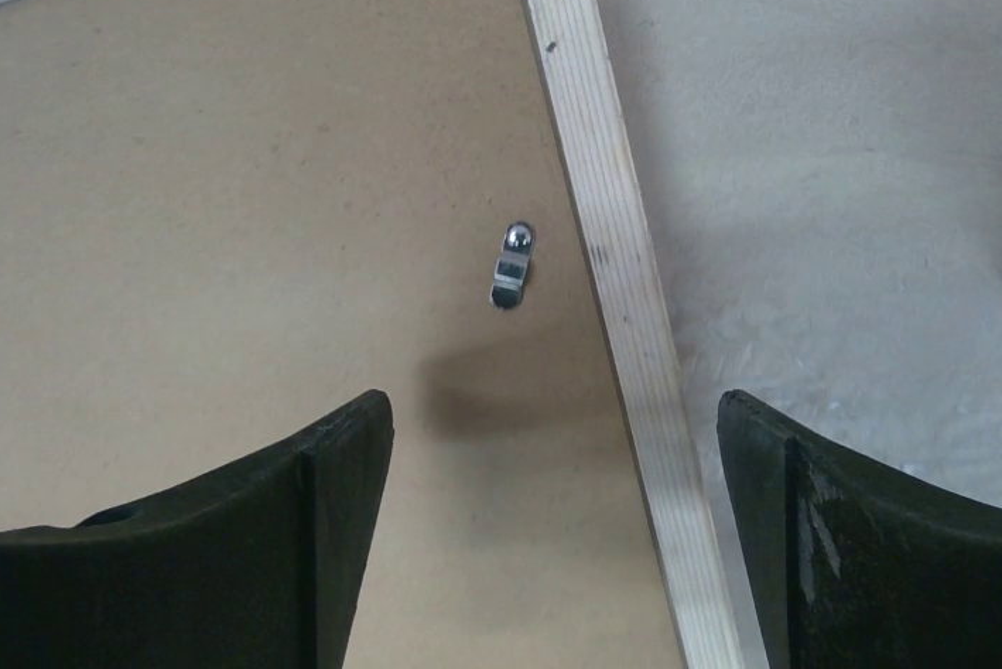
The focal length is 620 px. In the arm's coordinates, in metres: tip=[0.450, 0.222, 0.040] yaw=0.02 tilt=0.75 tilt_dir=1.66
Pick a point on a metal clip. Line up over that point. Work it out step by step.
Metal clip: pixel (512, 265)
Spot straight below the gripper: (561, 383)
Offset right in the picture ≈ -0.012 m
Offset up in the picture ≈ 0.033 m
Picture right, in the arm's axes = (cos(yaw), sin(yaw)) = (cos(0.02), sin(0.02)) = (1.000, 0.020)
Picture up, in the arm's axes = (-sin(yaw), cos(yaw)) = (-0.020, 1.000)
Move = offset right × picture right + offset up × picture up = -0.012 × (1.000, 0.020) + 0.033 × (-0.020, 1.000) = (-0.013, 0.033) m
New position = tip + move = (0.450, 0.222) + (-0.013, 0.033) = (0.437, 0.255) m
Length of the move = √((-0.013)² + 0.033²) = 0.035 m
Lined up already (within 0.02 m)? 0.035 ≥ 0.02, so no
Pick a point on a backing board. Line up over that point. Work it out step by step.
Backing board: pixel (233, 202)
Spot straight below the gripper: (561, 383)
Offset right in the picture ≈ -0.089 m
Offset up in the picture ≈ 0.051 m
Picture right, in the arm's axes = (cos(yaw), sin(yaw)) = (cos(0.02), sin(0.02)) = (1.000, 0.020)
Picture up, in the arm's axes = (-sin(yaw), cos(yaw)) = (-0.020, 1.000)
Move = offset right × picture right + offset up × picture up = -0.089 × (1.000, 0.020) + 0.051 × (-0.020, 1.000) = (-0.090, 0.049) m
New position = tip + move = (0.450, 0.222) + (-0.090, 0.049) = (0.360, 0.271) m
Length of the move = √((-0.090)² + 0.049²) = 0.102 m
Lined up already (within 0.02 m)? 0.102 ≥ 0.02, so no
